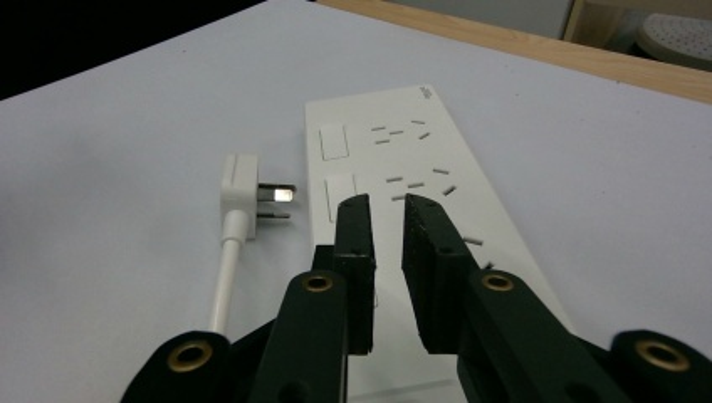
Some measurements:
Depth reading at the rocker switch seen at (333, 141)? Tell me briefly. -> About 20.1 cm from the camera.
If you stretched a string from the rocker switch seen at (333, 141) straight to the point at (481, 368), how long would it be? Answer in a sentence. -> I'd say 15.3 cm.
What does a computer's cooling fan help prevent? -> Overheating
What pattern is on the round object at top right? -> Small dots
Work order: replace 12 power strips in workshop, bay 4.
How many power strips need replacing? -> 12 power strips
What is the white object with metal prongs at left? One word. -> Plug
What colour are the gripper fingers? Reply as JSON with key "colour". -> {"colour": "black"}
